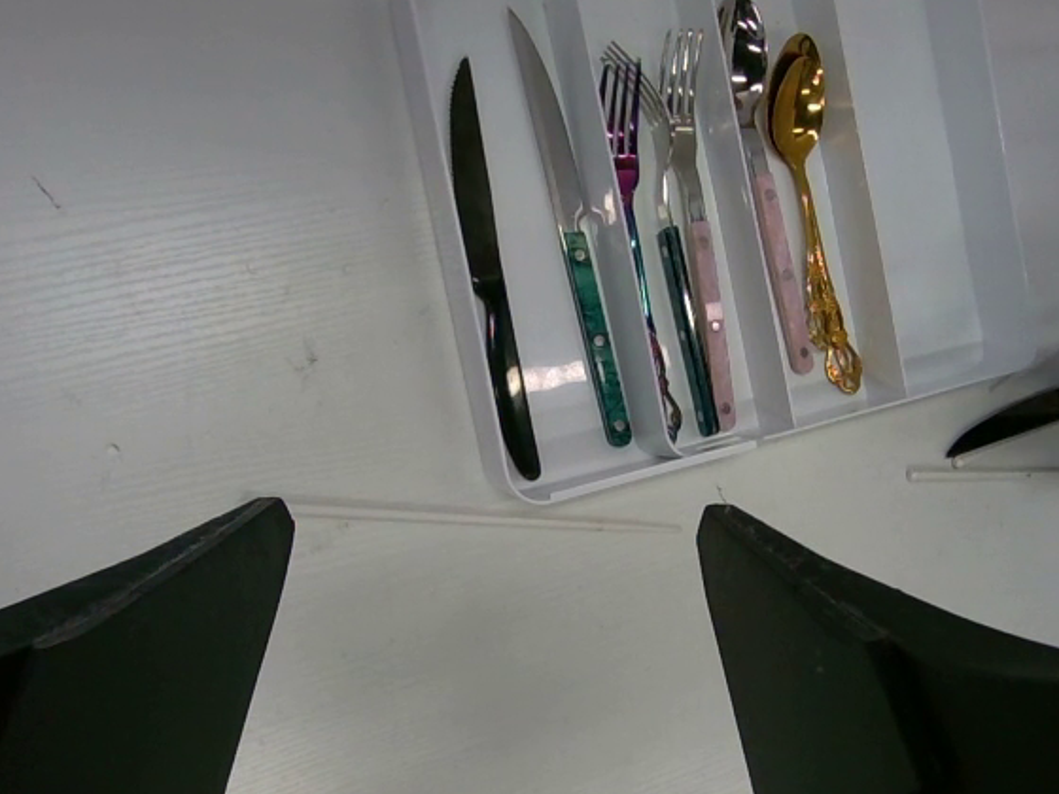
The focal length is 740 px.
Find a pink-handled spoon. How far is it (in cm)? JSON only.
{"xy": [763, 176], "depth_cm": 41.6}
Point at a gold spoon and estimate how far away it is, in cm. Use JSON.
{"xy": [814, 214], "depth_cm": 42.8}
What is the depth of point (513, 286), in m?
0.382
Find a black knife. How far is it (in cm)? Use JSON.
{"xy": [488, 290], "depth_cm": 37.4}
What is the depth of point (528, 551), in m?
0.388
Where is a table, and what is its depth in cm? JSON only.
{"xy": [152, 252], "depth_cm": 33.5}
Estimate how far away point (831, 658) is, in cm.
9.0
